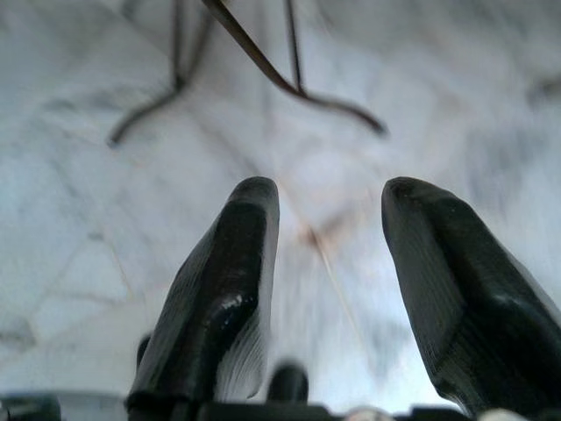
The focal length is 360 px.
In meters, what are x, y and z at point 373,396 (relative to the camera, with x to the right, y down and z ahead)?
(0.175, 0.347, 0.661)

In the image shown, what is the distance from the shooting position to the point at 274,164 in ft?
2.774

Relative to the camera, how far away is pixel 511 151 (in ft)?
2.751

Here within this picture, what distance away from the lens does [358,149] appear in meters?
0.849

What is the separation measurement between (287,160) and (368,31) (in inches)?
17.09

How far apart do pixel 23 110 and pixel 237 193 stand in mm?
1084

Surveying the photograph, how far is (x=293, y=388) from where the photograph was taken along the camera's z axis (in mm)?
658

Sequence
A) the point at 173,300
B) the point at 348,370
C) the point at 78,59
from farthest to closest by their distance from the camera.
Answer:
the point at 78,59, the point at 348,370, the point at 173,300

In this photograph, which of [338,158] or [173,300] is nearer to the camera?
[173,300]

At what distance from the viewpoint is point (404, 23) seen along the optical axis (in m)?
0.953

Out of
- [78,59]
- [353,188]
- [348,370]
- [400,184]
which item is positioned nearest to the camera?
[400,184]

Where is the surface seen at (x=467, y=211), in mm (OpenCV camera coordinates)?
(38, 1, 72)

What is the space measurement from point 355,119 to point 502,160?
0.357m

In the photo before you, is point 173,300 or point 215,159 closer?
point 173,300

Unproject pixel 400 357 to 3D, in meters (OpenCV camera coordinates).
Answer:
(0.230, 0.284, 0.681)

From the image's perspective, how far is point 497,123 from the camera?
0.857 m

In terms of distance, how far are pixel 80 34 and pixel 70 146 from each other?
0.341 m

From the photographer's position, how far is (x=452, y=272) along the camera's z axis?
2.41 inches

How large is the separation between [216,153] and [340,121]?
0.314 m

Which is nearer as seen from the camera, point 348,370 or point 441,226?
point 441,226

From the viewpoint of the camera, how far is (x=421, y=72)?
2.956ft

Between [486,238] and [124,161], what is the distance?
906 mm

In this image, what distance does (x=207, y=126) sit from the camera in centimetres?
88.2
